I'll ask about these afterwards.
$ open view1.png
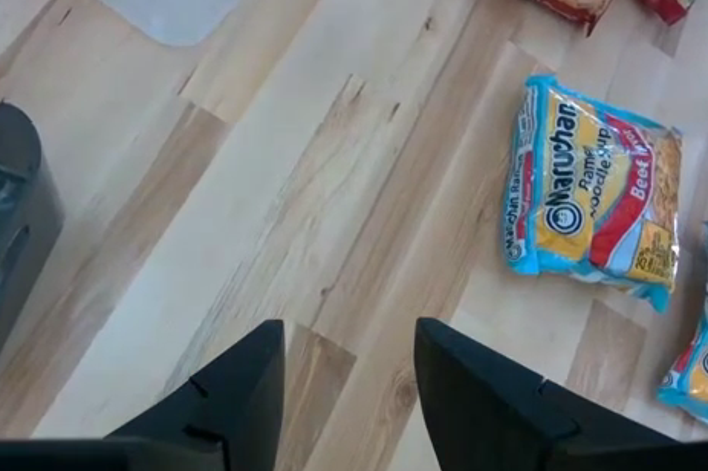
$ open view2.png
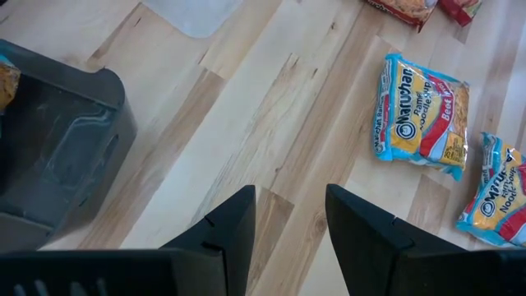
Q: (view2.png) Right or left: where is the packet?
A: right
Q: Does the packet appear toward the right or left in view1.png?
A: right
